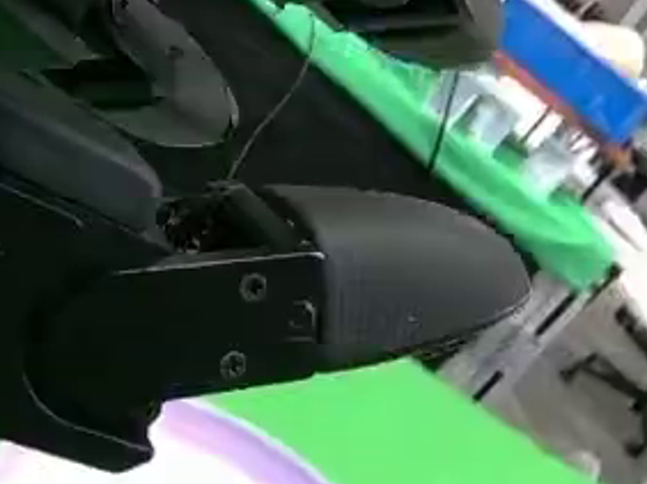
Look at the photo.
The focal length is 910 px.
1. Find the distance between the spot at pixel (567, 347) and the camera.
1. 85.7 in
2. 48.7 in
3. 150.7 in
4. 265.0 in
3
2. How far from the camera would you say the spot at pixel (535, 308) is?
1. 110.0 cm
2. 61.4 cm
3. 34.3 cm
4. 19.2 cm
1
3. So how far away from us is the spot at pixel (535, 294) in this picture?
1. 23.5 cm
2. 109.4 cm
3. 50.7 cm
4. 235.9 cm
2
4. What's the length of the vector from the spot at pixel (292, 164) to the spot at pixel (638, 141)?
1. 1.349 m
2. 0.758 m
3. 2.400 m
2
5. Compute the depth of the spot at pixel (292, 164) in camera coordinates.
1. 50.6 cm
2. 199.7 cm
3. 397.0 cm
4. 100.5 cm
4
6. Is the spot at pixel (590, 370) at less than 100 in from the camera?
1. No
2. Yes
1
